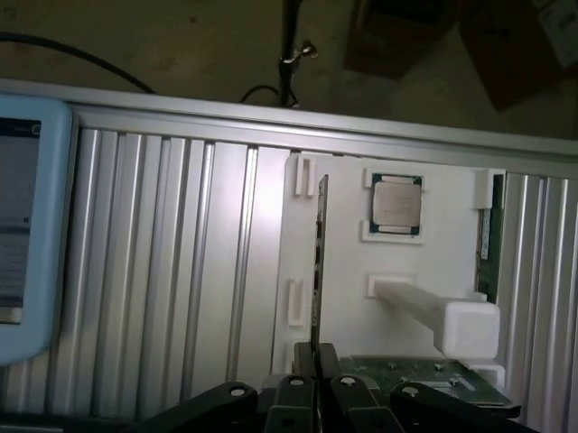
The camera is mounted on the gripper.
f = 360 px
Estimate the distance from the camera to the square silver chip. Round it. Don't use digits.
thirty-one centimetres
Tell me how far into the scene the white holder at pixel x=343, y=271 sits, measured from the camera. Round it. Don't use digits.
thirty-two centimetres
